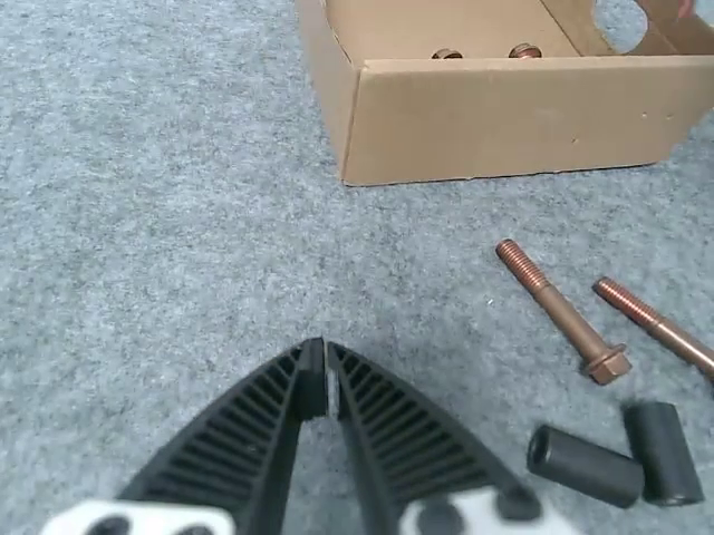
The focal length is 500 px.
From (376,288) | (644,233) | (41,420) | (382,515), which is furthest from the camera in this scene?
(644,233)

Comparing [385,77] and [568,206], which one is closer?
[385,77]

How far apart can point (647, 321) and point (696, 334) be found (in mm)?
29

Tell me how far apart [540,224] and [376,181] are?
86mm

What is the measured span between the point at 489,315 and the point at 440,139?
8.4cm

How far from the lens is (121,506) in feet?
0.24

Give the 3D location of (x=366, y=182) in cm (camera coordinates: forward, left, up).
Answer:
(25.0, -0.6, 4.3)

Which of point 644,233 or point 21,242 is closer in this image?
point 21,242

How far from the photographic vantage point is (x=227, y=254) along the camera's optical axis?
0.716ft

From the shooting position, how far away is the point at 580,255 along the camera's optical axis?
247 mm

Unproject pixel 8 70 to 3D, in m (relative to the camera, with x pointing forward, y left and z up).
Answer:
(0.264, 0.182, 0.104)

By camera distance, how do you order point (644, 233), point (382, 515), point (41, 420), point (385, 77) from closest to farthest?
point (382, 515)
point (41, 420)
point (385, 77)
point (644, 233)

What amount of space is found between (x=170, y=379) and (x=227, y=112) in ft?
0.49

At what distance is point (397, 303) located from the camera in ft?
0.71

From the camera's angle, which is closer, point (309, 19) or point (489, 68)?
point (489, 68)

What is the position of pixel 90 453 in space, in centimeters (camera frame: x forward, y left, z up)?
(16.8, 8.8, -6.2)

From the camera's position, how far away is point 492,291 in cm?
22.8

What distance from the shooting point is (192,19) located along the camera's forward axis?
0.31 metres

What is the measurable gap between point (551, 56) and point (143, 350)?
31.2 cm

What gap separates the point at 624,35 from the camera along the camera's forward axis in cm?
37.2

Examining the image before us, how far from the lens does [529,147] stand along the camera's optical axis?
0.826 feet

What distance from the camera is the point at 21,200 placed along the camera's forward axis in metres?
0.22

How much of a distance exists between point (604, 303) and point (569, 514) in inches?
3.81
